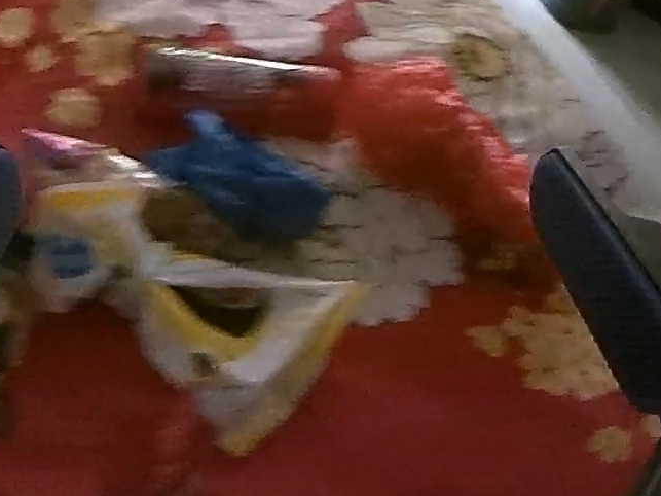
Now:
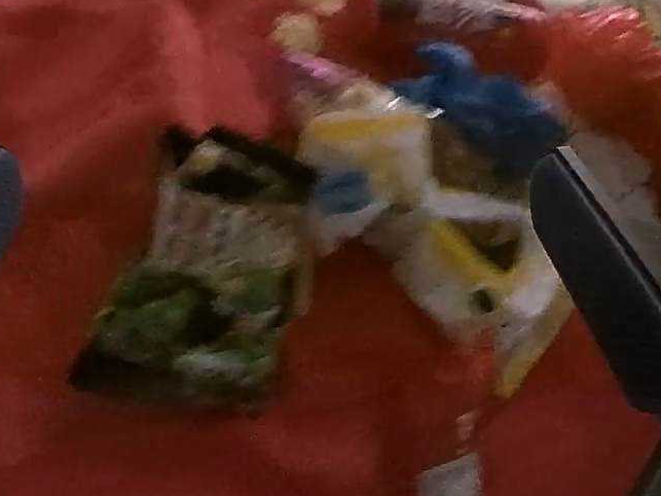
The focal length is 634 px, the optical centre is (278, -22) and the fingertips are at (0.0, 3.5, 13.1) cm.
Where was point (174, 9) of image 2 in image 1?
out of view
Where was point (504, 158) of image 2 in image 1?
[251, 226]
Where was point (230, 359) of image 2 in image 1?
out of view
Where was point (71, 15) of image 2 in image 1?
out of view
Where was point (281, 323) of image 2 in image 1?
out of view
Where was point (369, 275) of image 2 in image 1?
[112, 333]
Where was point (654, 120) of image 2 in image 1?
[447, 174]
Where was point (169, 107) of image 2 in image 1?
out of view
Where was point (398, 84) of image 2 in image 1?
[151, 155]
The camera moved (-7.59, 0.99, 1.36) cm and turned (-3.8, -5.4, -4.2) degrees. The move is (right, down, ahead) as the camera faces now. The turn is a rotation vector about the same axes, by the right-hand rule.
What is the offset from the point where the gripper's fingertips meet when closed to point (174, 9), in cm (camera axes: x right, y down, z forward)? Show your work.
Same point in image 1: out of view, so can't triangulate
Depth by eye ≈ 22.8 cm
Right of the camera = (x - centre x) × depth / focal length = (174 - 278) × 22.8 / 634 = -3.7 cm
Down from the camera = (y - centre y) × depth / focal length = (9 - (-22)) × 22.8 / 634 = 1.1 cm
Offset = (right, down, depth) - fingertips = (-3.7, 1.1, 22.8) - (0.0, 3.5, 13.1) = (-3.7, -2.4, 9.7) cm
Between the fingers? no
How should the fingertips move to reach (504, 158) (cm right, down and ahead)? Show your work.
Same point in image 1: (251, 226)
Lens distortion: too large to triangulate
Depth by eye ≈ 20.9 cm
Right of the camera ≈ 8.1 cm
Down from the camera ≈ 6.4 cm
Offset = (right, down, depth) - fingertips = (8.1, 6.4, 20.9) - (0.0, 3.5, 13.1) = (8.1, 2.9, 7.8) cm
Between the fingers? no
